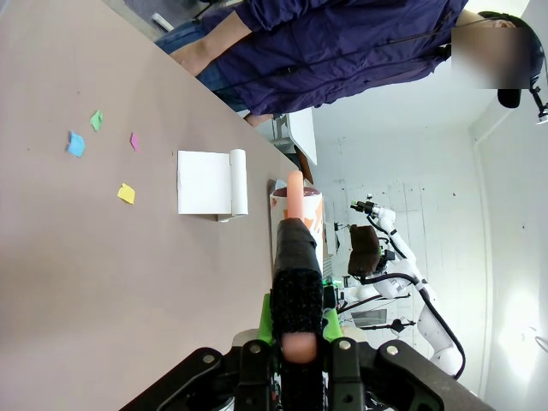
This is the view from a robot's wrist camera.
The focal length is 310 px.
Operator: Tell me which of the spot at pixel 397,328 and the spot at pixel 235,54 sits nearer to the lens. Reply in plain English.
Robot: Of the spot at pixel 397,328 and the spot at pixel 235,54, the one in front from the camera's view is the spot at pixel 235,54.
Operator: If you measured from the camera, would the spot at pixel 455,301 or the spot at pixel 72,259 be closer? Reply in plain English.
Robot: The nearer to the camera, of the spot at pixel 455,301 and the spot at pixel 72,259, is the spot at pixel 72,259.
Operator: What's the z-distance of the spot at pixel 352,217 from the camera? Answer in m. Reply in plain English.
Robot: The camera is separated from the spot at pixel 352,217 by 3.87 metres.
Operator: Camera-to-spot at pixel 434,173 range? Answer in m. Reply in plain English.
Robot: The spot at pixel 434,173 appears at a camera distance of 3.53 metres.
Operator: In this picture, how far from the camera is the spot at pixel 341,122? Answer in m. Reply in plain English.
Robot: From where the picture was taken, the spot at pixel 341,122 is about 3.69 metres away.
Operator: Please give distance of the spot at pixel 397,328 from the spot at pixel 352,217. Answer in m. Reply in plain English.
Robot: The spot at pixel 397,328 and the spot at pixel 352,217 are 1.76 metres apart.
